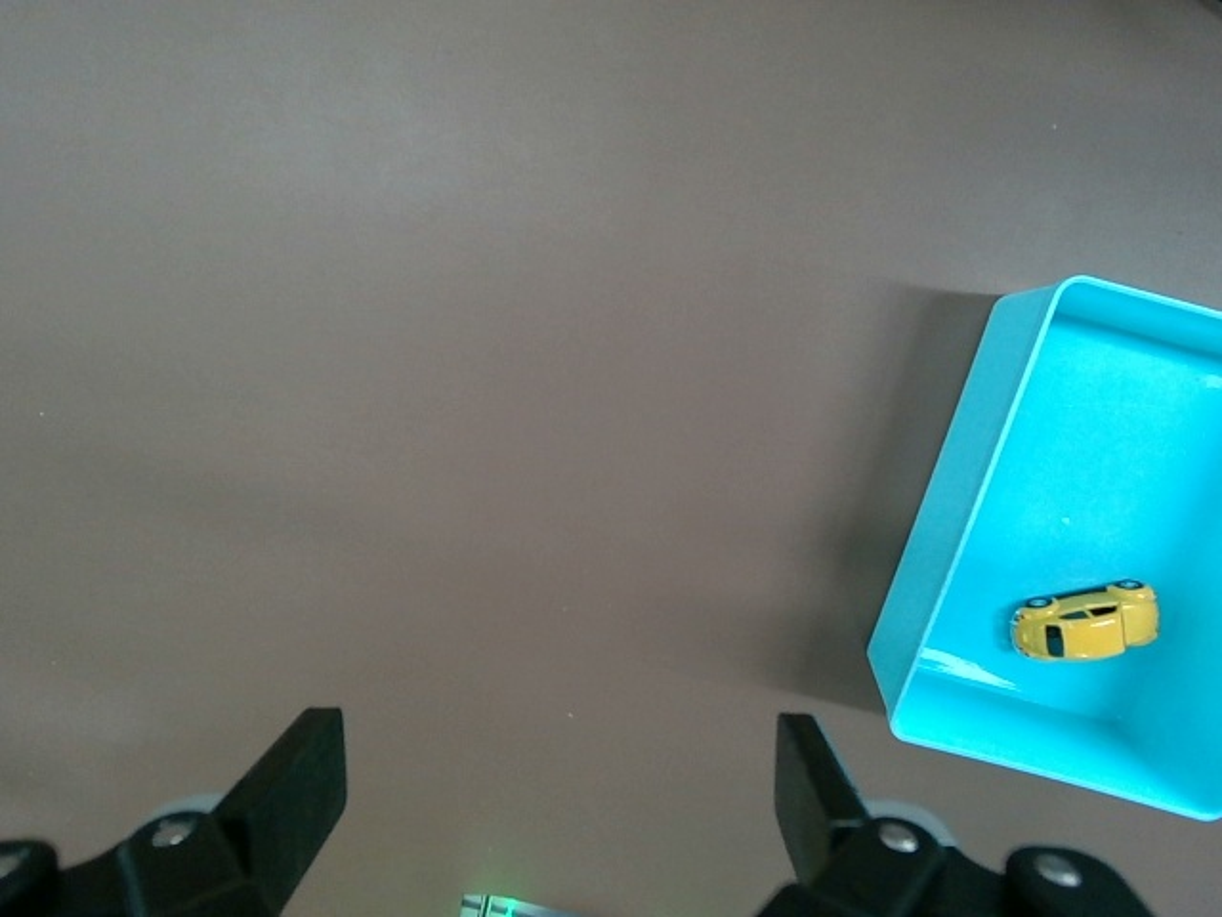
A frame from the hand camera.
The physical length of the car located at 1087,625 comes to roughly 0.105 m.
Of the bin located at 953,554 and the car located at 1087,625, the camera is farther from the car.
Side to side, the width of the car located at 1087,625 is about 0.050 m.
